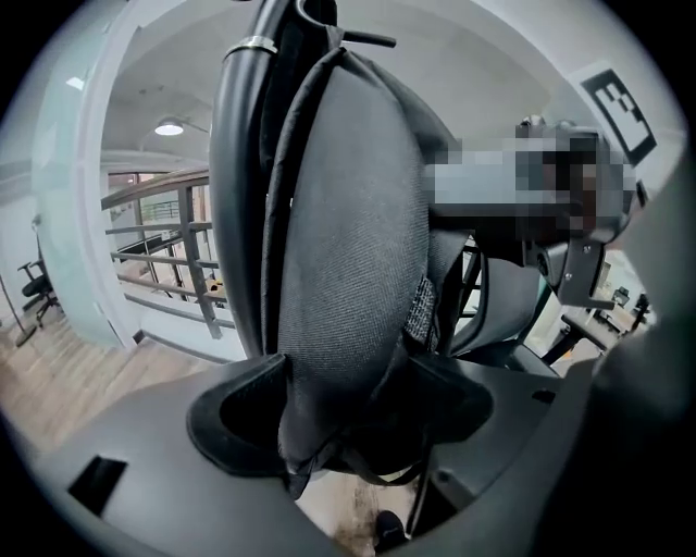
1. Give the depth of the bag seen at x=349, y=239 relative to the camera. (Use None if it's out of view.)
8.1 cm.
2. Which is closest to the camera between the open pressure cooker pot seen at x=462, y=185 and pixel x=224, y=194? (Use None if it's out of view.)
None
